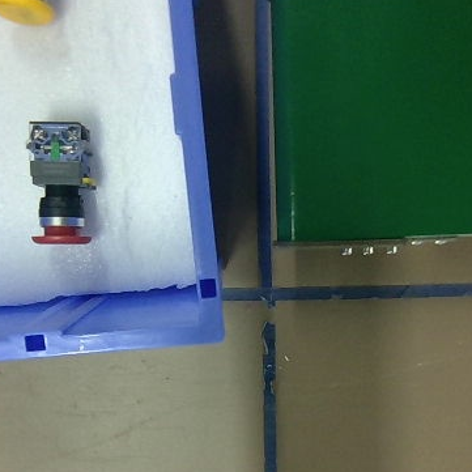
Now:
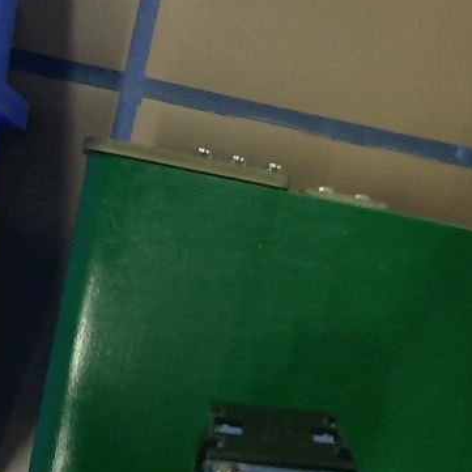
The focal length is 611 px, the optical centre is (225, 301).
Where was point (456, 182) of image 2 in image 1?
out of view
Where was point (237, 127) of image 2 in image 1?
out of view
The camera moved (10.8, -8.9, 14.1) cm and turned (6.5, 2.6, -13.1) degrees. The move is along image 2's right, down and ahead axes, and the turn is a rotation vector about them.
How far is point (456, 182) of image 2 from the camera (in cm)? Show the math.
Same point in image 1: out of view, so can't triangulate
Estimated depth ≈ 31.2 cm
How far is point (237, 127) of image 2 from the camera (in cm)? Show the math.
Same point in image 1: out of view, so can't triangulate
Estimated depth ≈ 30.8 cm
